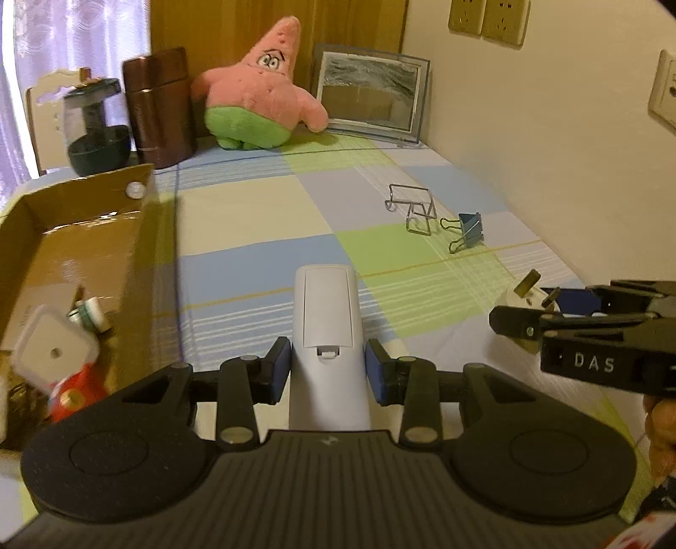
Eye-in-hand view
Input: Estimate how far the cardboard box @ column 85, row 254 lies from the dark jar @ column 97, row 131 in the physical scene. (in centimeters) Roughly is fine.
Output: 24 centimeters
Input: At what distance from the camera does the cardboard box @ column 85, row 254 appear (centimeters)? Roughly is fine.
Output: 29 centimeters
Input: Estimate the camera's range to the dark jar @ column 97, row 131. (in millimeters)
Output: 373 millimeters
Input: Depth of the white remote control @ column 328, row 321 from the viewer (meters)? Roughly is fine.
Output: 0.16 meters
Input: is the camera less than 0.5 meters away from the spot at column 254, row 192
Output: yes
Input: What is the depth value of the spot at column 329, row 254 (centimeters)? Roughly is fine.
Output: 32 centimeters
